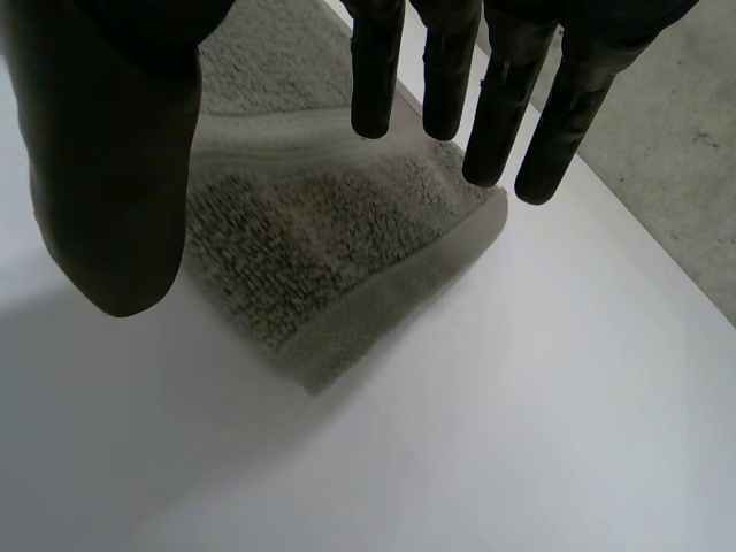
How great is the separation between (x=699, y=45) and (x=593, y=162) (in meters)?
0.154

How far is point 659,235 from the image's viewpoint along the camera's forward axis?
56.1cm

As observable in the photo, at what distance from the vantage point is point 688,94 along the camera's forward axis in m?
0.500

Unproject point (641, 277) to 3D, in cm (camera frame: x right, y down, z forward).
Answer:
(28.7, 0.6, 46.6)

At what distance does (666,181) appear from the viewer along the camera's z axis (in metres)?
0.538

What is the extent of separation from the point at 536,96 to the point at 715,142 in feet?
0.672

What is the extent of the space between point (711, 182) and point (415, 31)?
0.378 metres

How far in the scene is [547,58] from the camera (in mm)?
560

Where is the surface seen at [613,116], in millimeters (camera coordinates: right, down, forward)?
(302, -188, 544)

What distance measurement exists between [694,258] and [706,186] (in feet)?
0.286

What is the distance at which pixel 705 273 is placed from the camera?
547 millimetres

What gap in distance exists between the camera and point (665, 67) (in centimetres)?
50.2

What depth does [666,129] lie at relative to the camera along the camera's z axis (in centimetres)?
52.1

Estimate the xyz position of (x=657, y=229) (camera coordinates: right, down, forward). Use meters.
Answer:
(0.365, -0.053, 0.560)

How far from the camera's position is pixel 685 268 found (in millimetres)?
556

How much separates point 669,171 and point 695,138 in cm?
4.2

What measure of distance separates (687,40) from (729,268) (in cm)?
26.5

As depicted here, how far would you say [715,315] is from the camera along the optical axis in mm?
532
